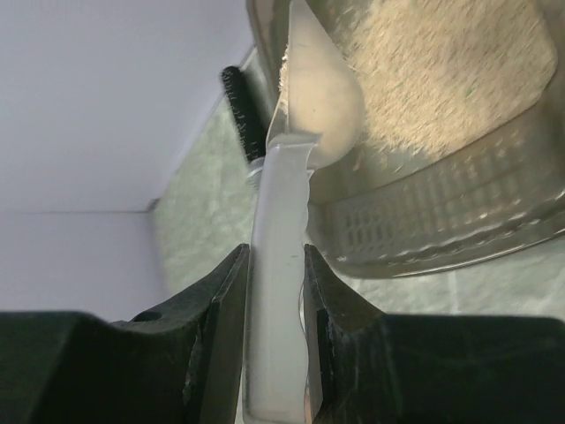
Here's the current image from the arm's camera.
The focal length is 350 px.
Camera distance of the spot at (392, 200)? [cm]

Maybe 26.9cm.

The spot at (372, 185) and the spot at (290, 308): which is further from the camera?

My answer is the spot at (372, 185).

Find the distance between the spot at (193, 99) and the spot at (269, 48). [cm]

I get 31.6cm.

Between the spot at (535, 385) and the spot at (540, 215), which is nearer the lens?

The spot at (535, 385) is closer to the camera.

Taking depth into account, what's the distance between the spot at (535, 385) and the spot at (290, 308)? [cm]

approx 10.2cm

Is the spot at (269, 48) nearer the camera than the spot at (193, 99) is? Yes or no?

yes

